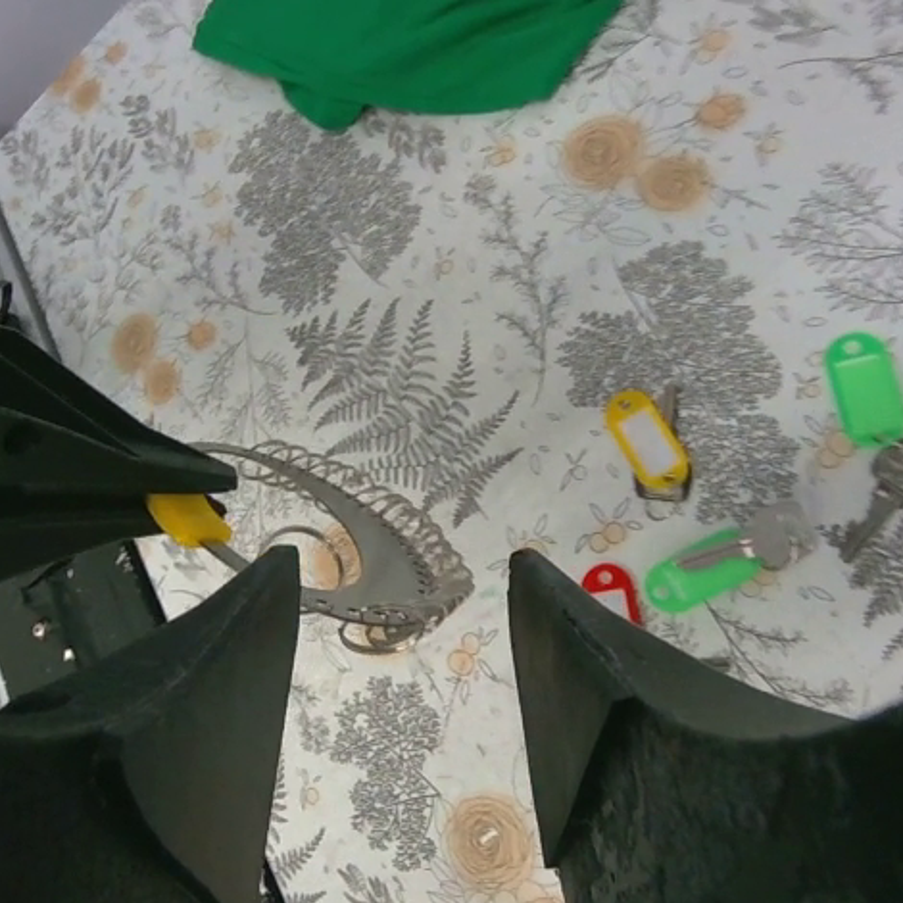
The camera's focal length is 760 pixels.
### Suppose I mirror this picture across its vertical axis. Would the yellow tag @ column 183, row 517 then appear on the right or left? Return JSON.
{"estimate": "right"}

### From the camera's view, would pushing the yellow-tagged key @ column 658, row 460 on its right side make it slide toward the yellow tag @ column 183, row 517? Return JSON.
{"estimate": "yes"}

### Suppose a radar at the camera lens pinged once. Would the echo off the yellow tag @ column 183, row 517 arrive after the echo off the red tag @ column 606, row 577? Return JSON.
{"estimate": "no"}

